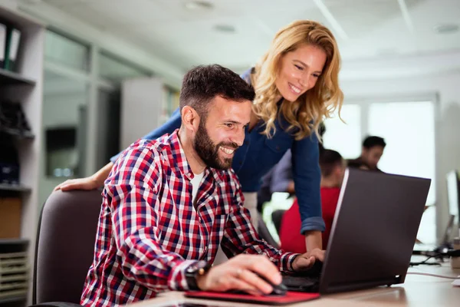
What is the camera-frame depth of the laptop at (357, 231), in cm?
99.3
